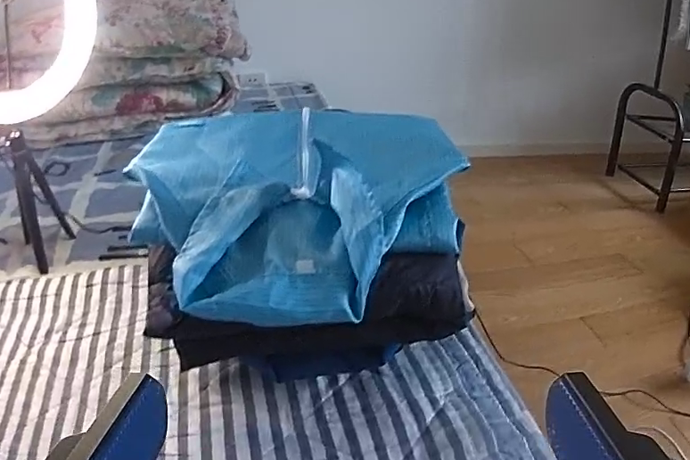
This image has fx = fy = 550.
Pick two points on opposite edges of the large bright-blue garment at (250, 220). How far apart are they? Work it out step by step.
Actual span ≈ 32.0 cm
Edges: (135, 225), (455, 212)
Apparent span = √((455 - 135)² + (225 - 212)²) = 320 px
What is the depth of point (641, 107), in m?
2.00
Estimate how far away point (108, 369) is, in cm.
55.8
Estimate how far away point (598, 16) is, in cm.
195.7
